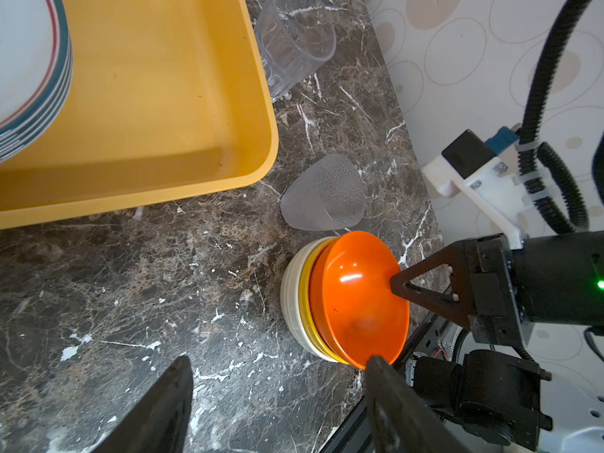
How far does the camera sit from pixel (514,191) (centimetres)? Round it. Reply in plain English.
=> The camera is 21 centimetres from pixel (514,191).
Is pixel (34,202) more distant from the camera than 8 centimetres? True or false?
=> true
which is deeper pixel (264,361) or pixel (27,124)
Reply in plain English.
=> Pixel (264,361) is further.
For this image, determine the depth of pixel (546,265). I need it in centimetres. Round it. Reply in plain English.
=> Approximately 18 centimetres.
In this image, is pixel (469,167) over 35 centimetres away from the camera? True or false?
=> false
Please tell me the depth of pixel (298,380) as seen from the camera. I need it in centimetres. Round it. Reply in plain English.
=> That's 29 centimetres.
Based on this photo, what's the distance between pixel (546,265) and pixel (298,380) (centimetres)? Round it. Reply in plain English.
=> It's about 24 centimetres.
